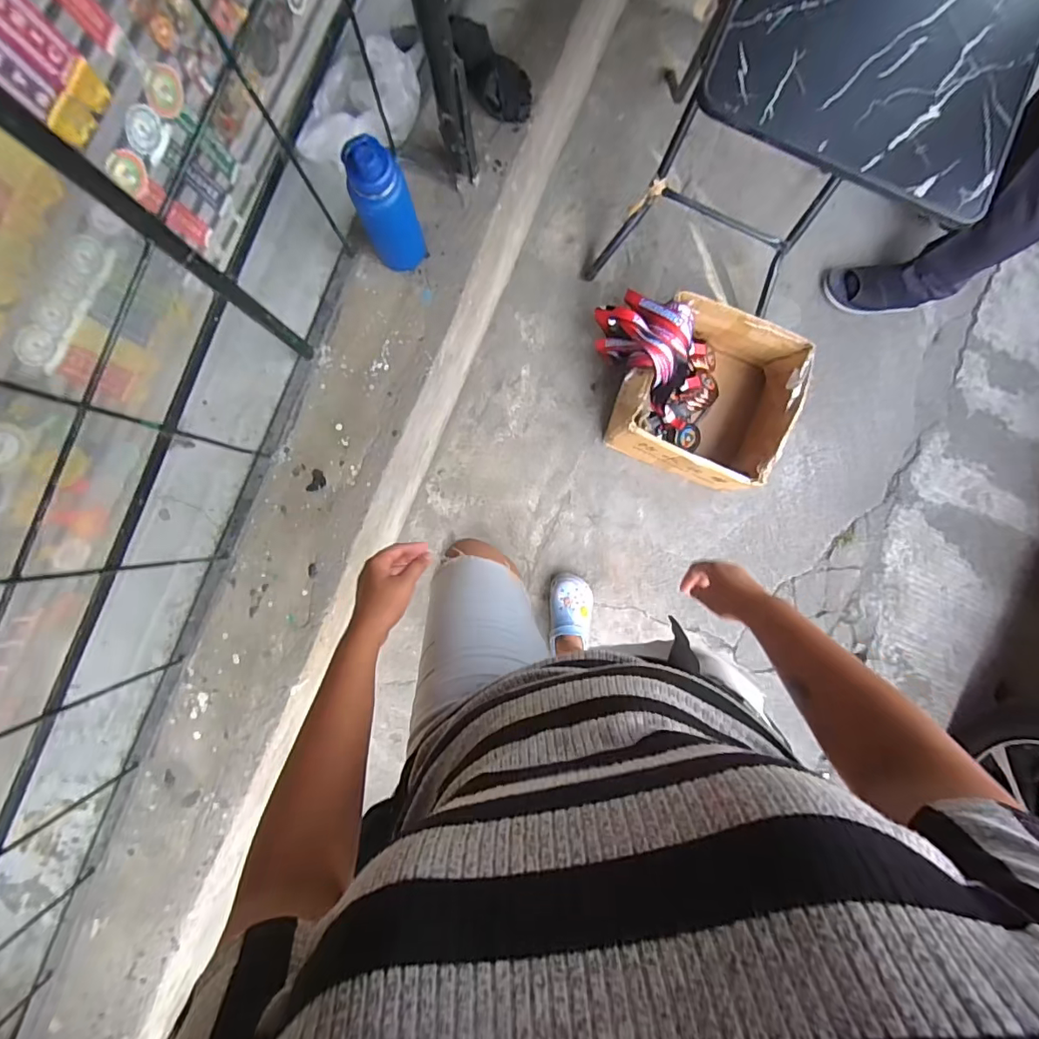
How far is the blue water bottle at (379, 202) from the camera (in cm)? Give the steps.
Endpoints: (359, 134), (405, 271)
Physical size ≈ 23.4 cm
Apparent size = √((405 - 359)² + (271 - 134)²) = 145 px
Focal length ≈ 520 px
Depth = focal length × physical size / apparent size = 520 × 23.4 / 145 = 83.9 cm
